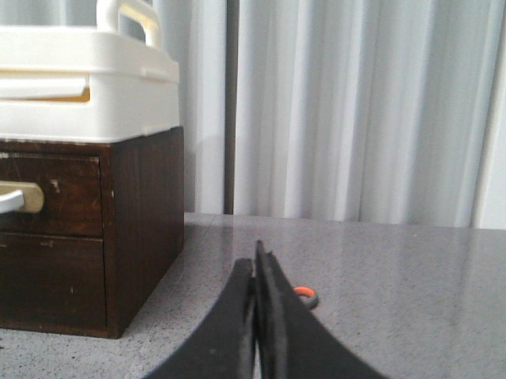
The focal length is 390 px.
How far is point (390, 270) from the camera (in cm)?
60.0
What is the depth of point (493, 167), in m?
0.779
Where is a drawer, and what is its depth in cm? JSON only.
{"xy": [67, 179], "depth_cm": 38.4}
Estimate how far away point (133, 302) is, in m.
0.453
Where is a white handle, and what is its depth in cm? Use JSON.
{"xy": [150, 23], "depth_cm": 53.6}
